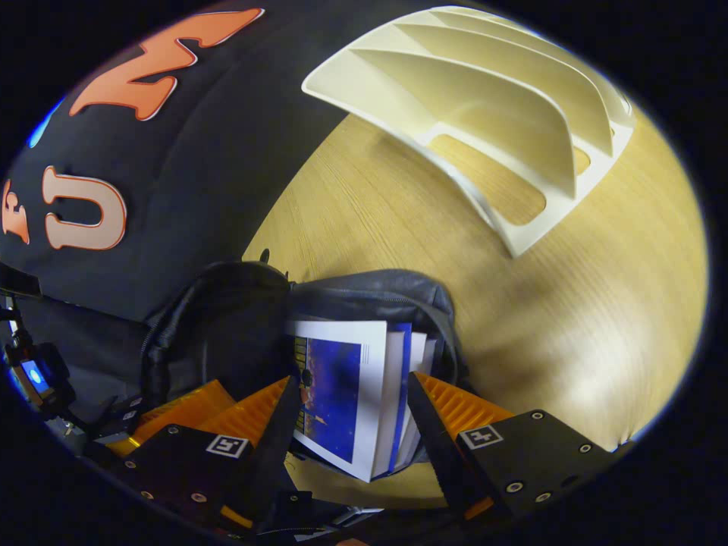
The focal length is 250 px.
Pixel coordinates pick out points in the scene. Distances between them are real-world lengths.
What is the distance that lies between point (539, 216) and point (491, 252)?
0.065 meters

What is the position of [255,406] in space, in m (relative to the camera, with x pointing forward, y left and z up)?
(0.096, 0.053, -0.076)

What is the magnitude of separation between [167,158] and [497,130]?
0.556 metres

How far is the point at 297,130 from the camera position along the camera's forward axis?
0.405m

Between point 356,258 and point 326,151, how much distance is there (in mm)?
297

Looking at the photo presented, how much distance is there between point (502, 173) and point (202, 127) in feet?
1.612

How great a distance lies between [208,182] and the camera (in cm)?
41.2

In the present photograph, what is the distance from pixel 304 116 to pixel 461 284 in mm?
451

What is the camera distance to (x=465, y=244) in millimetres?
226

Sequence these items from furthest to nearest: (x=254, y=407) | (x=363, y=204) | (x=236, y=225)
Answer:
(x=236, y=225) → (x=363, y=204) → (x=254, y=407)

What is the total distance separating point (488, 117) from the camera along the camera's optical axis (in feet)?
0.660

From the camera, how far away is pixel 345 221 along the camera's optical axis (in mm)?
349

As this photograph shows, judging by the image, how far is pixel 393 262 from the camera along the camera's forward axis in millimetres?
275

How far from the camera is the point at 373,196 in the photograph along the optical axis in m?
0.322

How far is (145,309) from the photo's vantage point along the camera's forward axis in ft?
2.005

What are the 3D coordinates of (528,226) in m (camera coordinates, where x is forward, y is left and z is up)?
(0.183, -0.152, 0.049)

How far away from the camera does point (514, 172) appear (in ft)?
0.647

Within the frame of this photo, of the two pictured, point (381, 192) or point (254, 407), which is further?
point (381, 192)

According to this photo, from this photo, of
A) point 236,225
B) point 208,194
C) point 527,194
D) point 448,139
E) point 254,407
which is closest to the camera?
point 254,407

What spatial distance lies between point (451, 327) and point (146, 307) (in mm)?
952

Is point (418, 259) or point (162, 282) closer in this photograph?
point (418, 259)

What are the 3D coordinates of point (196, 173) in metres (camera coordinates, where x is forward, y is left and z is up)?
(0.379, 0.341, 0.242)

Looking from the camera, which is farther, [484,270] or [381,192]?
[381,192]
